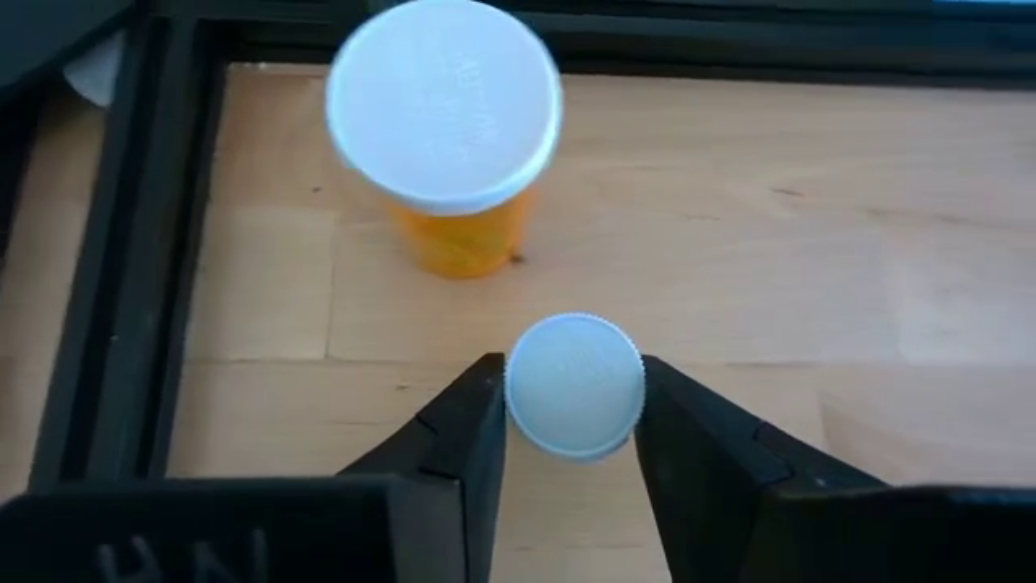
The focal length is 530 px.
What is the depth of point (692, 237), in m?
0.17
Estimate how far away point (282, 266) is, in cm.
15.7
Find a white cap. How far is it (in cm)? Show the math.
Location: (444, 81)
Edge pixels: (326, 107), (560, 107)
Size in pixels = 560 - 326 = 234 px
Real size: about 4.6 cm
Distance from the camera = focal length * real size / size in pixels = 530 * 4.6 / 234 = 10.4 cm
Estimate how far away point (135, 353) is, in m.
0.13
